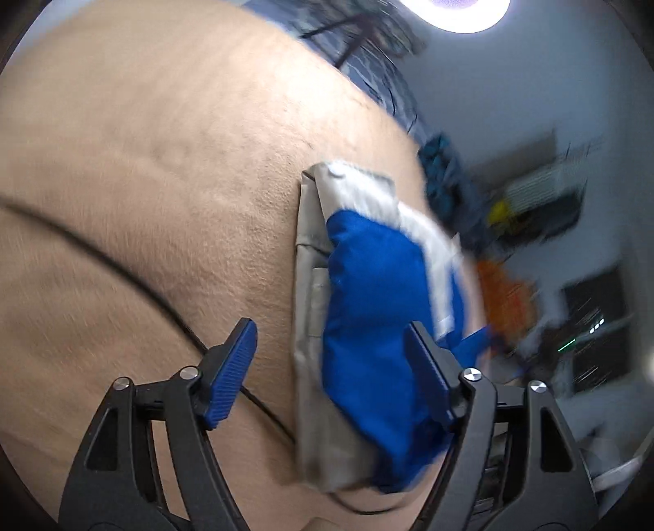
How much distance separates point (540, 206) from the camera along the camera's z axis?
175.5cm

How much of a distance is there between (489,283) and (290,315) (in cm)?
190.1

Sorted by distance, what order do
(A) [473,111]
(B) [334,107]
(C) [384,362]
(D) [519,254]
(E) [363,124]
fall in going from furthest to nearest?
1. (D) [519,254]
2. (A) [473,111]
3. (E) [363,124]
4. (B) [334,107]
5. (C) [384,362]

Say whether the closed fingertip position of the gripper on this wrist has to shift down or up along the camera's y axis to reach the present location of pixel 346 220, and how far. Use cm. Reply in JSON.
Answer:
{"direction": "up", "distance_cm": 6.2}

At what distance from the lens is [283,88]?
0.239 meters

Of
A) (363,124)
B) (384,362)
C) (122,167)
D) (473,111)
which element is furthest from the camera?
(473,111)

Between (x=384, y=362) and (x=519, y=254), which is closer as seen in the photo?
(x=384, y=362)

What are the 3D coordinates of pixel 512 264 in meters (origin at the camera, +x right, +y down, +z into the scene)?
(2.451, 0.082, 2.711)

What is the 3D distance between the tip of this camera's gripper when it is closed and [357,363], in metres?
0.042

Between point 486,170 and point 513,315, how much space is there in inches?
54.83

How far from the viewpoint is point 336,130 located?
0.966ft

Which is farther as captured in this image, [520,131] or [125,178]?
[520,131]

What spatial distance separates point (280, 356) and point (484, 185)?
279.6 centimetres

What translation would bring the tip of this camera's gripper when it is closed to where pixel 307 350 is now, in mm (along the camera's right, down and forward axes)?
(-14, 29, 35)

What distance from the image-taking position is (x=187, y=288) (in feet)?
0.405

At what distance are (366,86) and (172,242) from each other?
60.9 cm

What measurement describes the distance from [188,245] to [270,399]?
0.107 metres

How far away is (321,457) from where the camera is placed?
0.435 ft

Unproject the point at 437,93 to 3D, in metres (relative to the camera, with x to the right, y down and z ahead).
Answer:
(0.760, -1.151, 1.359)

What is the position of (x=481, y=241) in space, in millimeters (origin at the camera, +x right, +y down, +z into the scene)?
(387, -43, 554)

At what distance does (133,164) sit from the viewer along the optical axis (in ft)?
0.365

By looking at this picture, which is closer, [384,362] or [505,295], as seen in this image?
[384,362]

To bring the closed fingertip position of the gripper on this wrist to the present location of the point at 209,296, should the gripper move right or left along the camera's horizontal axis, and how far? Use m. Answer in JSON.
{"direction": "left", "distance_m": 0.068}

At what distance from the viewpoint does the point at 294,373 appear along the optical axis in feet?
0.519

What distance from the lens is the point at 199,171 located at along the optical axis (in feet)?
0.479

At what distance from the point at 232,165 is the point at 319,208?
8.0 centimetres

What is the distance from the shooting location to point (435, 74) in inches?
47.72
